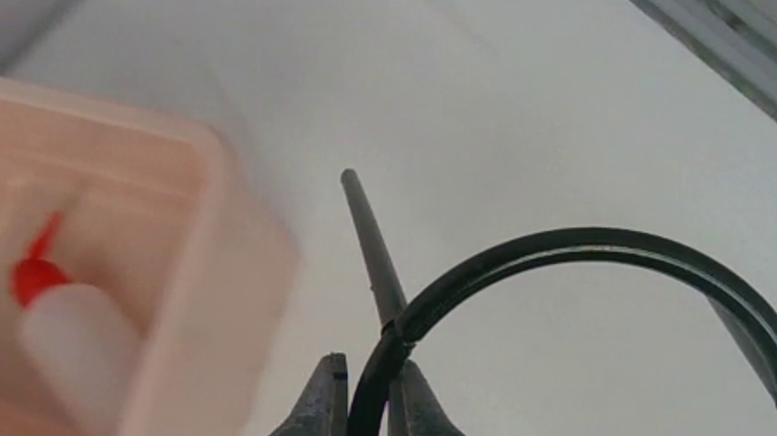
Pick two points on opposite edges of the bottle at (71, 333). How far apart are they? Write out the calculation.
Physical size ~ 6.0 cm
Edge pixels: (30, 360), (116, 305)
Apparent size = sqrt((116 - 30)**2 + (360 - 305)**2) = 102 px
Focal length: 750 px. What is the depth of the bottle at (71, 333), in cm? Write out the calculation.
Distance from the camera = focal length * physical size / apparent size = 750 * 6.0 / 102 = 44.1 cm
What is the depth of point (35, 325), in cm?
44.8
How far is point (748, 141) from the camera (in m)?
0.406
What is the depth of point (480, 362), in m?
0.425
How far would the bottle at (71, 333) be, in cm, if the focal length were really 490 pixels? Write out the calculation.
Distance from the camera = focal length * physical size / apparent size = 490 * 6.0 / 102 = 28.8 cm
